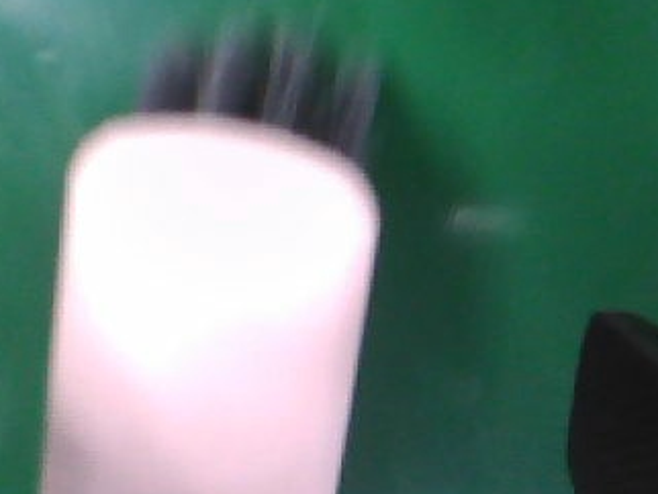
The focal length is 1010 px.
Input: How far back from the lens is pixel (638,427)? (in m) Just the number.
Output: 0.107
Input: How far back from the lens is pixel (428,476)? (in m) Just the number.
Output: 0.200
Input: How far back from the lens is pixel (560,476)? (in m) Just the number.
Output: 0.169
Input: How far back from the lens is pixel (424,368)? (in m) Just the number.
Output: 0.192
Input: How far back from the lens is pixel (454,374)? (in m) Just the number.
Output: 0.193
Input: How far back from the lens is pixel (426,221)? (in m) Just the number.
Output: 0.183
